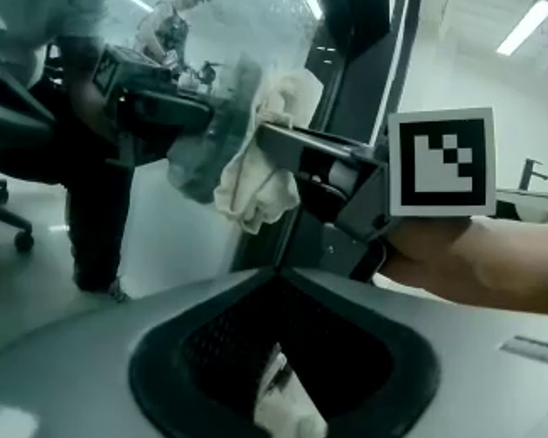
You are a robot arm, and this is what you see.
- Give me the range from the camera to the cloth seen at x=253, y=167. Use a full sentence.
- The cloth seen at x=253, y=167 is at a depth of 0.24 metres.
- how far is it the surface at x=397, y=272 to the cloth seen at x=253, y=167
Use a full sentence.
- The real-world distance between the surface at x=397, y=272 and the cloth seen at x=253, y=167 is approximately 0.15 metres.
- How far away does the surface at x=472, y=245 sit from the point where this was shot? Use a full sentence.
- The surface at x=472, y=245 has a depth from the camera of 0.16 metres.
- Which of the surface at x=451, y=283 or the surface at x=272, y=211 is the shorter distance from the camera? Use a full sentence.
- Of the two, the surface at x=451, y=283 and the surface at x=272, y=211, the one nearest the camera is the surface at x=451, y=283.
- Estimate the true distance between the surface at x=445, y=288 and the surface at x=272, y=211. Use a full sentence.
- A string stretched from the surface at x=445, y=288 to the surface at x=272, y=211 would measure 0.17 metres.
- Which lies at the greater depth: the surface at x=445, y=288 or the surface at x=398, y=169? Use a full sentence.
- Of the surface at x=445, y=288 and the surface at x=398, y=169, the one sitting further away is the surface at x=445, y=288.
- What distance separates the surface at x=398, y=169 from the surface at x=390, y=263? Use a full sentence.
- The real-world distance between the surface at x=398, y=169 and the surface at x=390, y=263 is approximately 0.09 metres.
